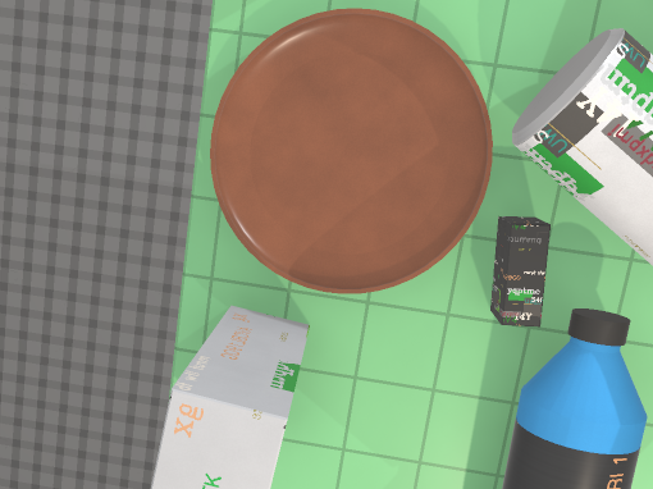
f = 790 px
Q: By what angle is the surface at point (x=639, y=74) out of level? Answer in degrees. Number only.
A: 33
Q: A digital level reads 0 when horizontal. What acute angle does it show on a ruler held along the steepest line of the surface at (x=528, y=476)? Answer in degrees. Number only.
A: 54
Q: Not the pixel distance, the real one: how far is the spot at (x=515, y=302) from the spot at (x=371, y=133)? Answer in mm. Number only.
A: 125
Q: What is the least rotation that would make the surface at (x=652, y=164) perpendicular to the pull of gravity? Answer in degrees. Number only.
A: 10
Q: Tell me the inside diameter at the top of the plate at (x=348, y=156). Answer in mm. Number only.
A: 154
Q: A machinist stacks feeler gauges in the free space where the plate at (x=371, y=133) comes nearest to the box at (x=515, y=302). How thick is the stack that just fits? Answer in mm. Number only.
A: 14
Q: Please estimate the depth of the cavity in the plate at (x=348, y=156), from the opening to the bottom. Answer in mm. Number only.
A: 11
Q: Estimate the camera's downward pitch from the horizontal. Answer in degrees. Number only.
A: 82
